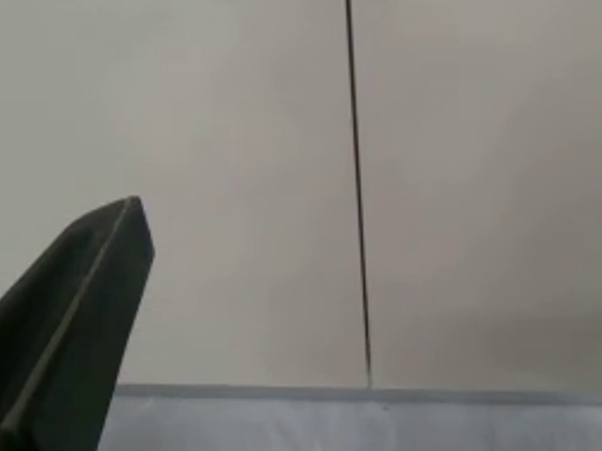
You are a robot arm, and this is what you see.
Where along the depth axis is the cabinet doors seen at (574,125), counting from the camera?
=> 43.0 centimeters
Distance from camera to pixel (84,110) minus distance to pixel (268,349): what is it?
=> -17.3 centimeters
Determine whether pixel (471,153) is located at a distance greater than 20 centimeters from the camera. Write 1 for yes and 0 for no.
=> 1
